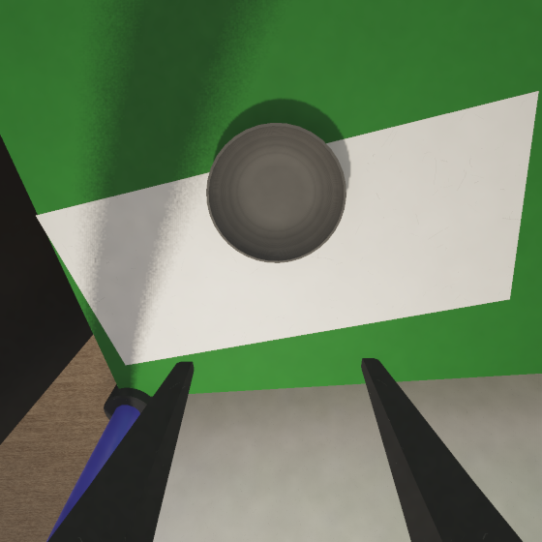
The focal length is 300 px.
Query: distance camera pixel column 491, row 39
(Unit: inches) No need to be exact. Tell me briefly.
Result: Somewhere near 12 in.
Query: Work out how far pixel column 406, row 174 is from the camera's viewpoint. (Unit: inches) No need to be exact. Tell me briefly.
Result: Somewhere near 15 in.
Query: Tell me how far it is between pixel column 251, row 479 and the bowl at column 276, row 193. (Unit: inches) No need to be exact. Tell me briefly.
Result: Around 21 in, point to point.
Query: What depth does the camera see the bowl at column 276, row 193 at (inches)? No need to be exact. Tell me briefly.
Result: Maybe 15 in.
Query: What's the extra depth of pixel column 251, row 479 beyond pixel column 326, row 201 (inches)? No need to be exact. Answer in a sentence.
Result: It's 7 in farther away.
